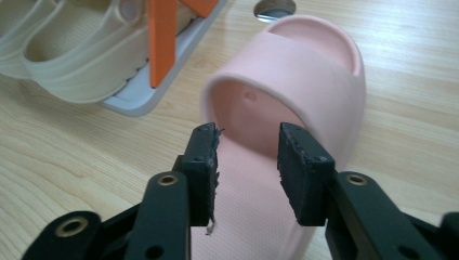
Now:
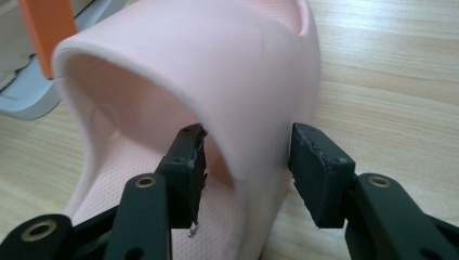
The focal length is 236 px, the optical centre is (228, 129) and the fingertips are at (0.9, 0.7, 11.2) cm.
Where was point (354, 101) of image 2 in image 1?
[389, 125]
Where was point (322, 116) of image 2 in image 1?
[363, 134]
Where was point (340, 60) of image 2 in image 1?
[379, 93]
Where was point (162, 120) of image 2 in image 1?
[244, 126]
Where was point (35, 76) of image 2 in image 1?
[141, 84]
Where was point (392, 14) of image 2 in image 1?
[421, 61]
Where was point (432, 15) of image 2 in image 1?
[454, 65]
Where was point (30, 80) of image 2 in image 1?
[137, 87]
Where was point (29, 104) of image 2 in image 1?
[138, 105]
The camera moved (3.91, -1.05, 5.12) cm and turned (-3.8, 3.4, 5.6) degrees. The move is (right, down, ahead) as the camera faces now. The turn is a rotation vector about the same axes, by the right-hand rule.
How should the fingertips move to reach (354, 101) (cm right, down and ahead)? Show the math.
Same point in image 1: (389, 125)
Lens distortion: small
Corrected for the turn = (389, 125) rotated by (3.8, -3.4, -5.6) degrees = (368, 95)
Parallax in x = 368 - 354 = 14 px
Pixels from centre = 368 - 228 = 140 px
Depth = (focal length * move right - pixels from centre * move ahead) / parallax = (236 * 3.91 - 140 * 5.12) / 14 = (922.76 - 716.8) / 14 = 205.96 / 14 = 14.7 cm
Right of the camera = (x - centre x) * depth / focal length = (354 - 228) * 14.7 / 236 = 7.8 cm
Down from the camera = (y - centre y) * depth / focal length = (101 - 129) * 14.7 / 236 = -1.7 cm
Offset = (right, down, depth) - fingertips = (7.8, -1.7, 14.7) - (0.9, 0.7, 11.2) = (6.9, -2.4, 3.5) cm
Would closing now pinch that exact spot? no
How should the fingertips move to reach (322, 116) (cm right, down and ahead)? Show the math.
Same point in image 1: (363, 134)
Lens distortion: small
Corrected for the turn = (363, 134) rotated by (3.8, -3.4, -5.6) degrees = (344, 106)
Parallax in x = 344 - 322 = 22 px
Pixels from centre = 344 - 228 = 116 px
Depth = (focal length * move right - pixels from centre * move ahead) / parallax = (236 * 3.91 - 116 * 5.12) / 22 = (922.76 - 593.92) / 22 = 328.84 / 22 = 14.9 cm
Right of the camera = (x - centre x) * depth / focal length = (322 - 228) * 14.9 / 236 = 5.9 cm
Down from the camera = (y - centre y) * depth / focal length = (116 - 129) * 14.9 / 236 = -0.8 cm
Offset = (right, down, depth) - fingertips = (5.9, -0.8, 14.9) - (0.9, 0.7, 11.2) = (5.0, -1.5, 3.7) cm
Would closing now pinch that exact spot? no
